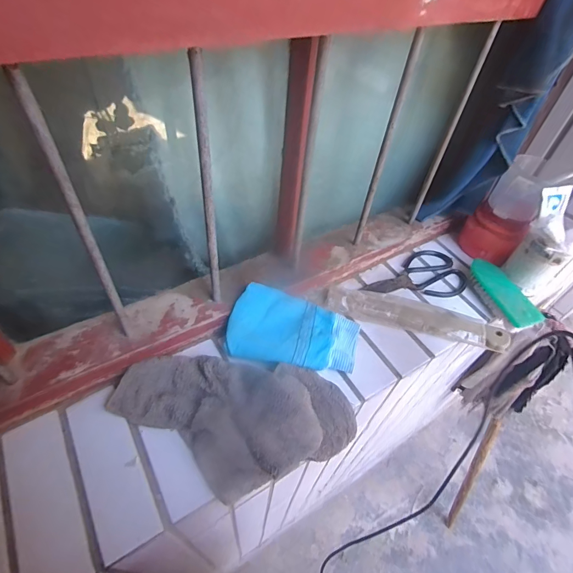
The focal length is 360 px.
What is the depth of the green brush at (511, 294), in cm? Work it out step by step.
Edge pixels: (472, 261), (533, 325)
Physical span across the view ≈ 14.9 cm
Span in pixels = √((533 - 472)² + (325 - 261)²) = 88 px
Distance = focal length · physical span / span in pixels = 360 · 14.9 / 88 = 61.0 cm
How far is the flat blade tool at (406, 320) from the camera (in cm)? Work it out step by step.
Edge pixels: (323, 296), (511, 338)
Physical span across the view ≈ 30.2 cm
Span in pixels = √((511 - 323)² + (338 - 296)²) = 193 px
Distance = focal length · physical span / span in pixels = 360 · 30.2 / 193 = 56.3 cm
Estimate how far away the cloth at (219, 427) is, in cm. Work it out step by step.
Edge pixels: (106, 409), (353, 409)
Physical span across the view ≈ 28.9 cm
Span in pixels = 353 - 106 = 247 px
Distance = focal length · physical span / span in pixels = 360 · 28.9 / 247 = 42.1 cm
